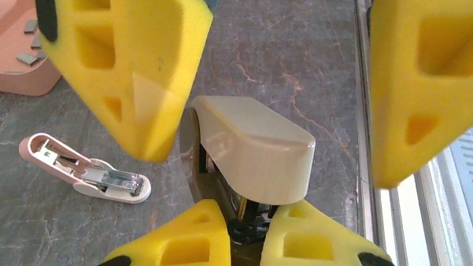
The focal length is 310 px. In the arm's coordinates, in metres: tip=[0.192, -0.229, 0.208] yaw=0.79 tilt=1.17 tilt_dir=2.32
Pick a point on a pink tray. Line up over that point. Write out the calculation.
Pink tray: at (24, 81)
Where the gripper would land: (251, 218)
Gap right in the image ≈ -0.240 m
Gap up in the image ≈ 0.205 m
Image right, in the arm's axes = (cos(yaw), sin(yaw)) = (cos(0.79), sin(0.79)) = (0.704, 0.710)
Image up, in the arm's axes = (-sin(yaw), cos(yaw)) = (-0.710, 0.704)
Move = gap right · image right + gap up · image up = -0.240 · (0.704, 0.710) + 0.205 · (-0.710, 0.704) = (-0.315, -0.026) m
New position = tip + move = (0.192, -0.229) + (-0.315, -0.026) = (-0.123, -0.255) m
Length of the move = √((-0.315)² + (-0.026)²) = 0.316 m
Lined up before the move (within 0.02 m)? 0.316 ≥ 0.02, so no
